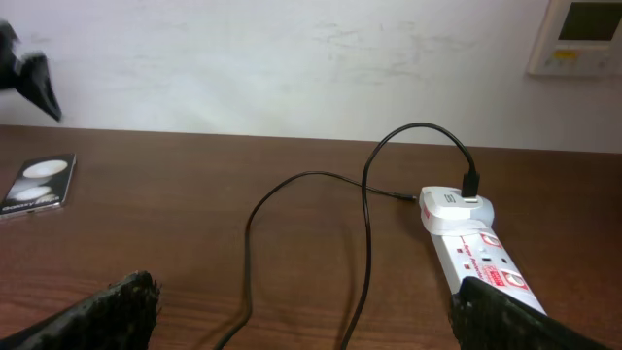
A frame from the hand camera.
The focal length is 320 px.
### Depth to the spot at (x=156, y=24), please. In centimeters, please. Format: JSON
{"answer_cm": 55}

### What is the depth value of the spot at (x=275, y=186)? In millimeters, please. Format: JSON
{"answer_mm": 474}

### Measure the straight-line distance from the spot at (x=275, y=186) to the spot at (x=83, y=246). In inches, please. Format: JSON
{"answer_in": 10}

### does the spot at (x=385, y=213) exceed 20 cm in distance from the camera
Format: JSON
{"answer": true}

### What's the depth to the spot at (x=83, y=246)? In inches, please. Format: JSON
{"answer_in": 14}

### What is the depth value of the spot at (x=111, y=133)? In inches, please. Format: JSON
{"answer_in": 25}

